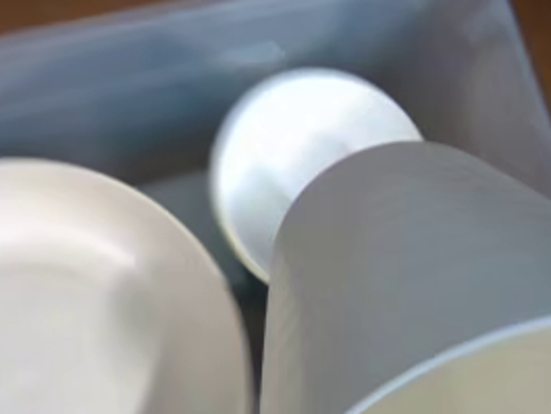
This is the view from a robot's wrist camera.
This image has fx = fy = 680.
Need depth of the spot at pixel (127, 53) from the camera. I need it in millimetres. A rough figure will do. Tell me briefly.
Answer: Around 296 millimeters.
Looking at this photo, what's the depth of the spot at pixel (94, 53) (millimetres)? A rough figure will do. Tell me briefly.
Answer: I'd say 286 millimeters.
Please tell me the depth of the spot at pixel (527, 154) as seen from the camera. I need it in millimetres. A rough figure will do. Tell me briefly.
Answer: Roughly 320 millimeters from the viewpoint.
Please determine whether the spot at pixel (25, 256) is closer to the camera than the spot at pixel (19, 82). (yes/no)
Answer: No
